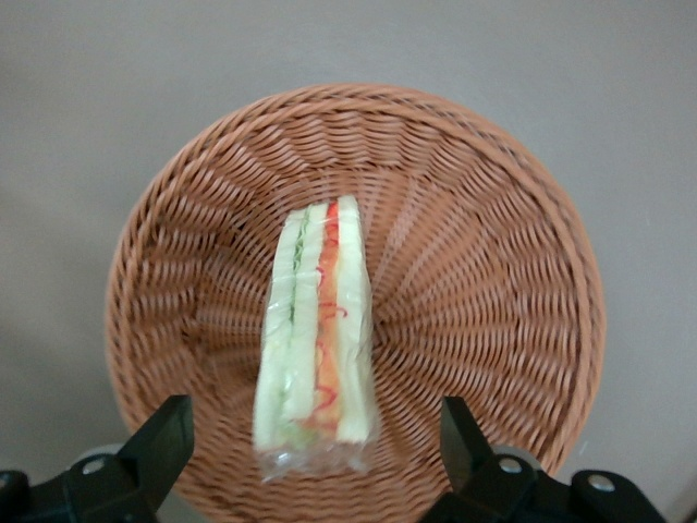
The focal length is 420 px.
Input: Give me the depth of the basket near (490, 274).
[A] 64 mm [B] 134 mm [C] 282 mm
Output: [C]
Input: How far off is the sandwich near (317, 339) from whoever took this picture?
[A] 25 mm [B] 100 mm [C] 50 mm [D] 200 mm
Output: [D]
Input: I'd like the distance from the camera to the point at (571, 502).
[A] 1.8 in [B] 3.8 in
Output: [B]
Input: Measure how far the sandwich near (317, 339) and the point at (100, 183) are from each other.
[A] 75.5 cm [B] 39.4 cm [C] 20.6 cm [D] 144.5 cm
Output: [C]
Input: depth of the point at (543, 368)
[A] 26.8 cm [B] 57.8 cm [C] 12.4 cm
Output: [A]
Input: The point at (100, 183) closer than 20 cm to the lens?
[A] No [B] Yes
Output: [A]
